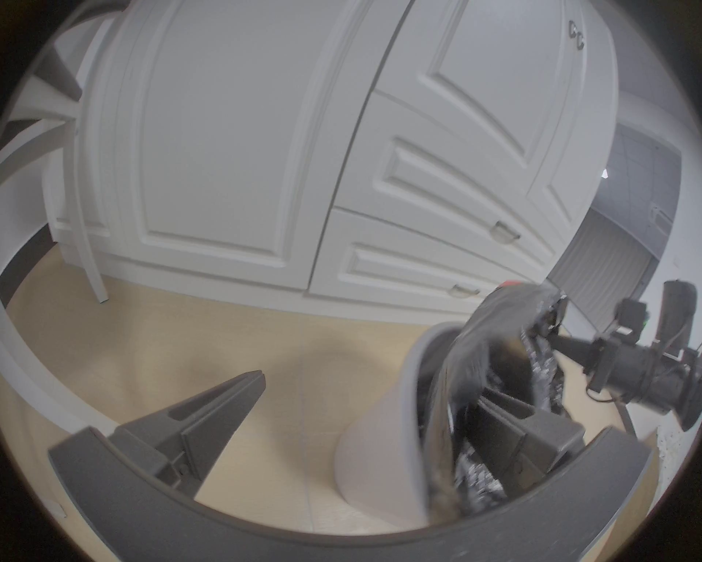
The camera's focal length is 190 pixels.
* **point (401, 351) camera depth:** 44.3 centimeters.
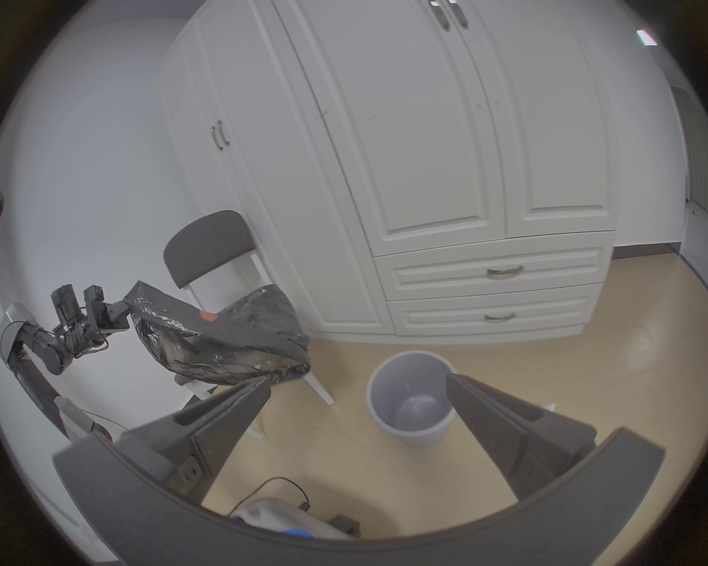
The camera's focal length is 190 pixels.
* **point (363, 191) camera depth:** 49.5 centimeters.
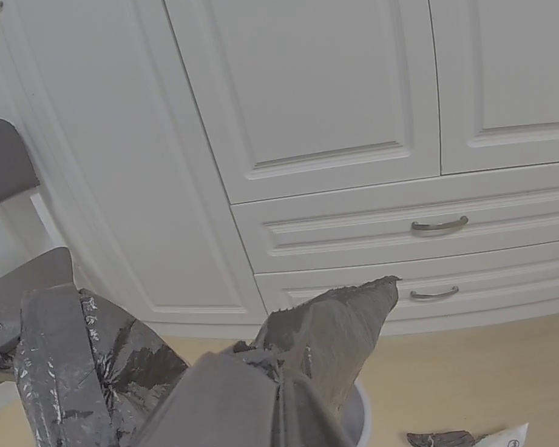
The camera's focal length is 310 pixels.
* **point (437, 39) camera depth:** 39.9 centimeters.
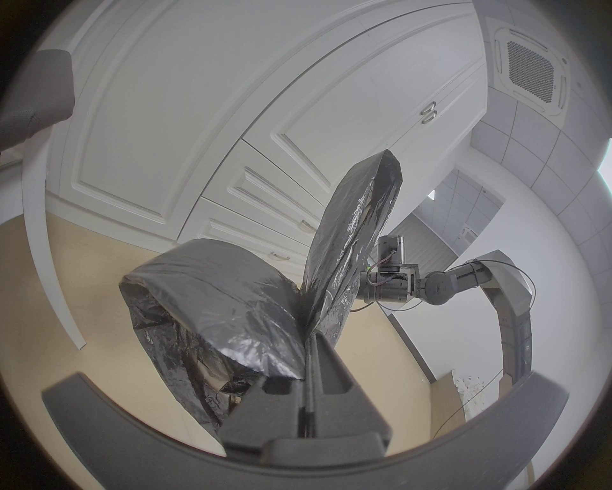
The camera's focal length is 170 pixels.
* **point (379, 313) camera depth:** 189.3 centimeters.
